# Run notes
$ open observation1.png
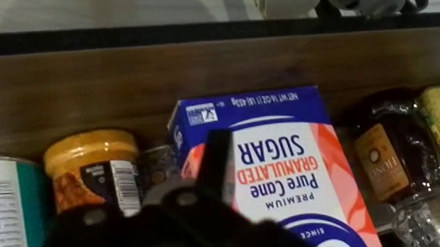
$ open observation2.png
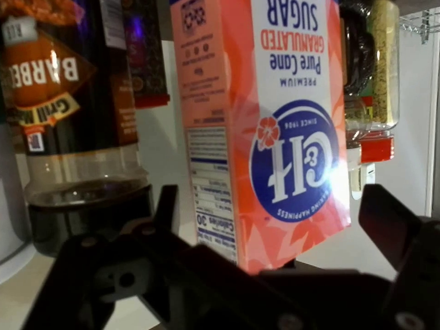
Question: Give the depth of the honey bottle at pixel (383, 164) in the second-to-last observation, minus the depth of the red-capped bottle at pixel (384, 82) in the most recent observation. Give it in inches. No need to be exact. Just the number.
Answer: 3

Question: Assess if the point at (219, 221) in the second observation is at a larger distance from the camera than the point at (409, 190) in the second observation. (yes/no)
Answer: no

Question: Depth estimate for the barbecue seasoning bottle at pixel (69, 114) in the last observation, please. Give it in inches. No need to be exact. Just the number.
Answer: 5

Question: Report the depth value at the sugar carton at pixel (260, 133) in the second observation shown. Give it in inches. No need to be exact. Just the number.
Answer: 6

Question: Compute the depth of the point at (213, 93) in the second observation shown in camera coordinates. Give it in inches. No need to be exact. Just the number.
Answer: 6

